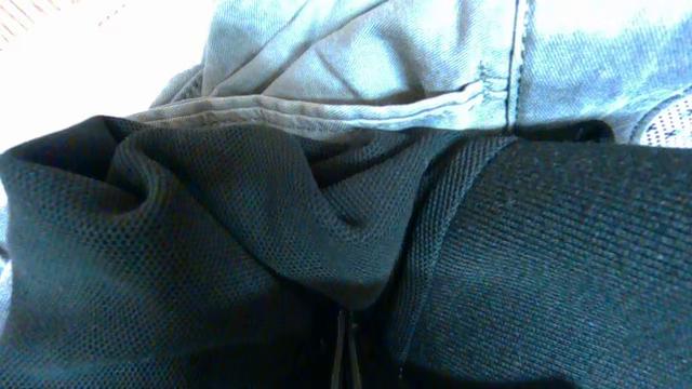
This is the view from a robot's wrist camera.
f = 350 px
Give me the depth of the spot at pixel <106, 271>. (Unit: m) 0.062m
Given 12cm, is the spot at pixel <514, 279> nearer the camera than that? yep
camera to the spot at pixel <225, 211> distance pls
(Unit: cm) 7.4cm
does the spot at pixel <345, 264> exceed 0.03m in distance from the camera yep
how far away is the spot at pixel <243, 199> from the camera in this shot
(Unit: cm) 7.4cm
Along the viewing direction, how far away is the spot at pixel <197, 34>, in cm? 14.3cm
